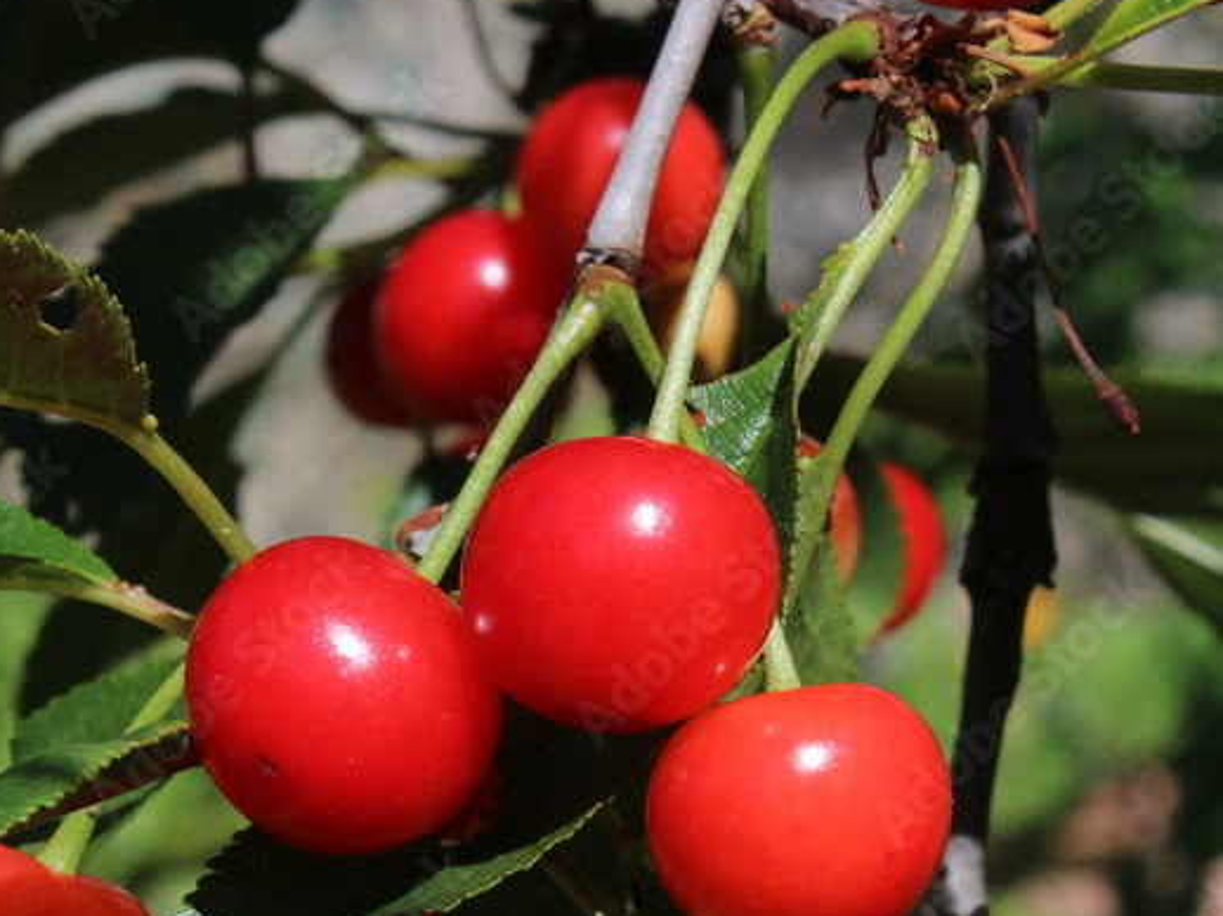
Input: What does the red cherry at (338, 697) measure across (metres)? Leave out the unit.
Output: 0.018
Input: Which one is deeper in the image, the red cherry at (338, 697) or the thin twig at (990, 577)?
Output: thin twig
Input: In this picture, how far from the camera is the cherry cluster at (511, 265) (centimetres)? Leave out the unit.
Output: 24.8
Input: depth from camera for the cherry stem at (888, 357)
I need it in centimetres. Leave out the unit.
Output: 18.7
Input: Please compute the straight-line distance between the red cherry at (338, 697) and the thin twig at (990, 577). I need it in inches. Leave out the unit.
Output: 3.3
